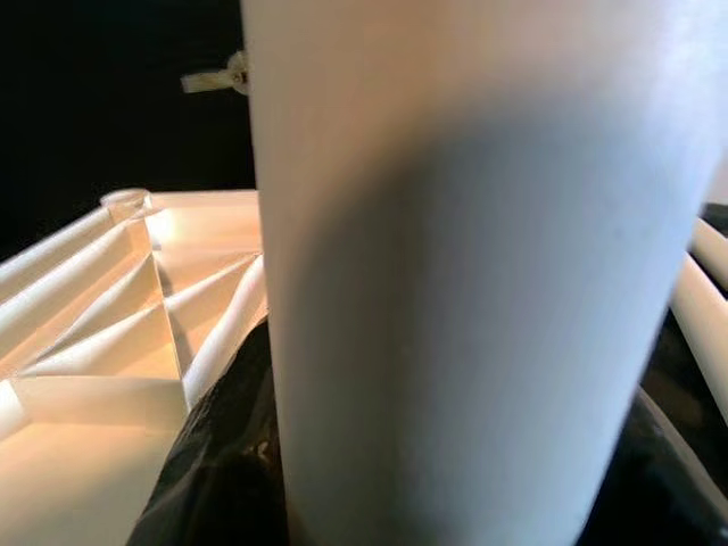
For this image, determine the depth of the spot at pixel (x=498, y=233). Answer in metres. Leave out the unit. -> 0.047
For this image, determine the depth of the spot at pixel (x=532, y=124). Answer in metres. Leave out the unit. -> 0.044
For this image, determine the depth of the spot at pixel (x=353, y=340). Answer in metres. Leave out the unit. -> 0.054
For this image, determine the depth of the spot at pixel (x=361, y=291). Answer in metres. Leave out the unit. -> 0.051
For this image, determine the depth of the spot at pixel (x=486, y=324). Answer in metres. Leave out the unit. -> 0.051
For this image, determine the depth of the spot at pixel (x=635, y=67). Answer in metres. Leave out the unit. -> 0.043
